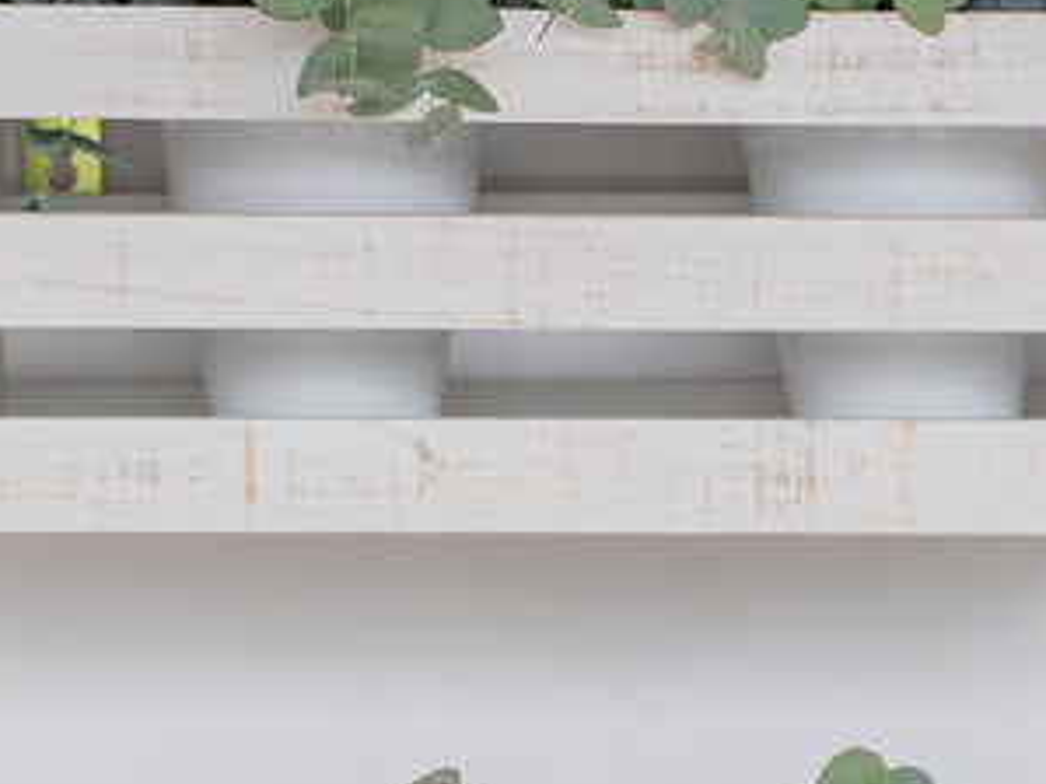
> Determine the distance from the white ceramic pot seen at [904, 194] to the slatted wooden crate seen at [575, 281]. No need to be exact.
roughly 12 cm
